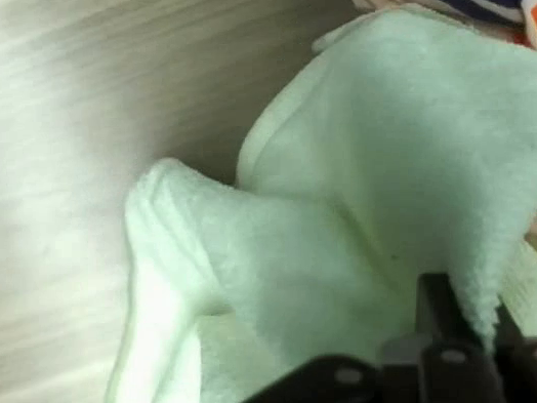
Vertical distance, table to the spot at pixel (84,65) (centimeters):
0.0
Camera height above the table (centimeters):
35.8
